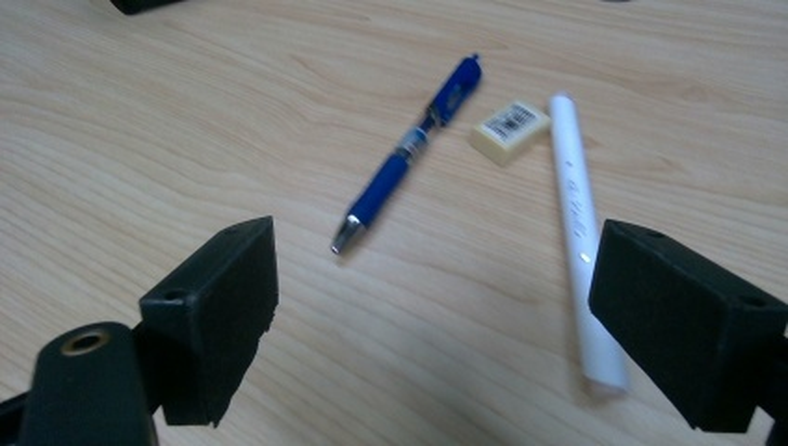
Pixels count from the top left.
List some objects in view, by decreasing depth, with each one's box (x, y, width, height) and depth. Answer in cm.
blue pen: [331, 54, 150, 201], 21.9 cm
white eraser: [470, 100, 80, 67], 19.0 cm
white marker pen: [550, 93, 78, 299], 12.9 cm

